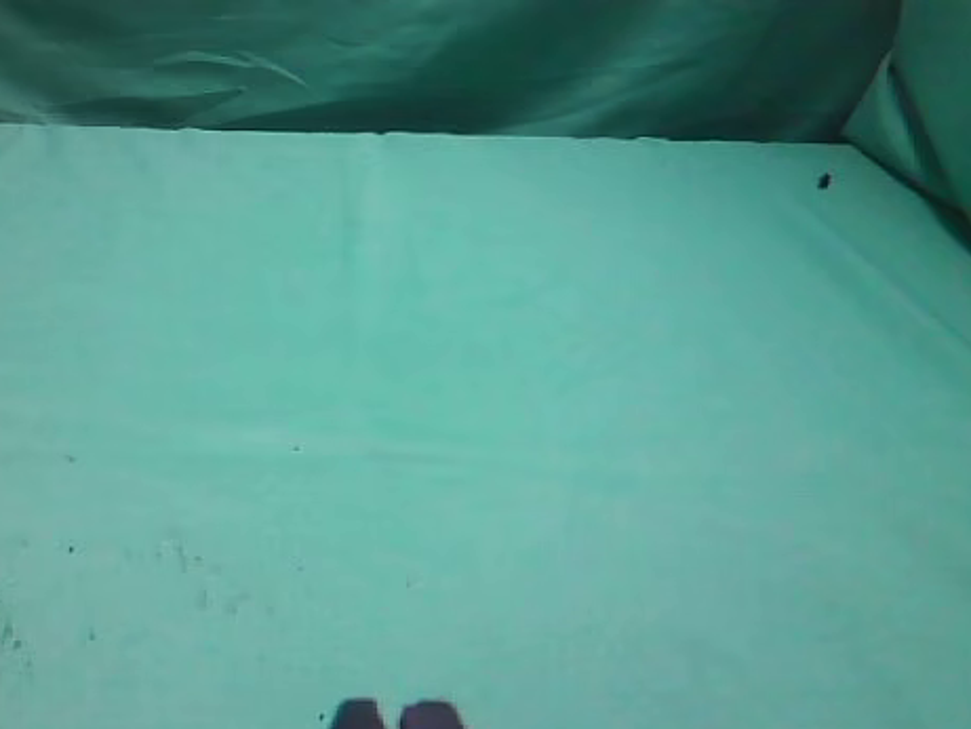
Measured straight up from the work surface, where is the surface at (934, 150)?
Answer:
3.1 centimetres
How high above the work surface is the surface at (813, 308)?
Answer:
0.0 centimetres
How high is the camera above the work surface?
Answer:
23.5 centimetres
